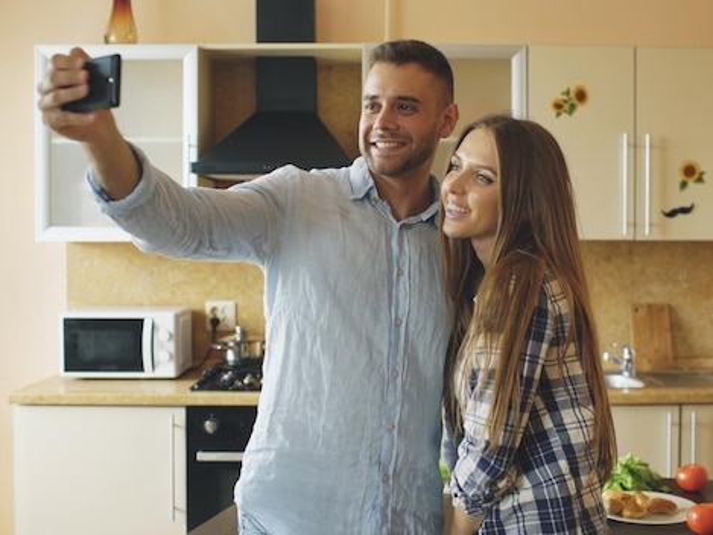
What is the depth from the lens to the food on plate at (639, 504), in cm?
179.2
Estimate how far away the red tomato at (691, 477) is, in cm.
197.5
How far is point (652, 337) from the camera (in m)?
3.83
